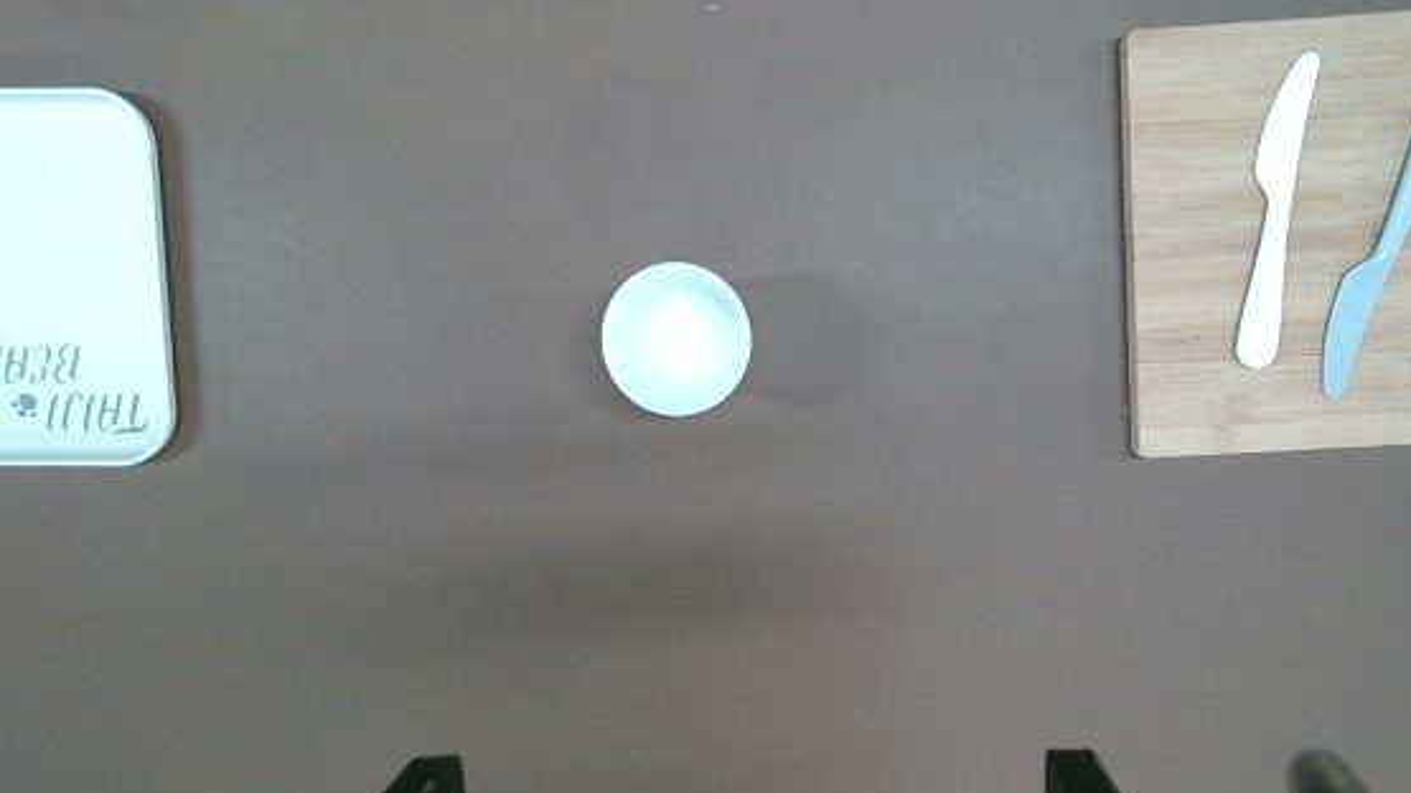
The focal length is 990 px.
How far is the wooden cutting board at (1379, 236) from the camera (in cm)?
55.2
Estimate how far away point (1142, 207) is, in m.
0.550
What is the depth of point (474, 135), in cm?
56.8
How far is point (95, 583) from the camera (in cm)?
60.3
